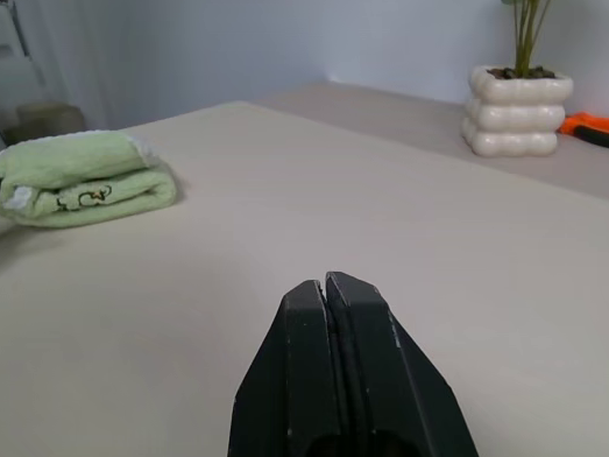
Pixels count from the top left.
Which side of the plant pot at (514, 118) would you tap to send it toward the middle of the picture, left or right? right
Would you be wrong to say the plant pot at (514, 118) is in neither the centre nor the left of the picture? no
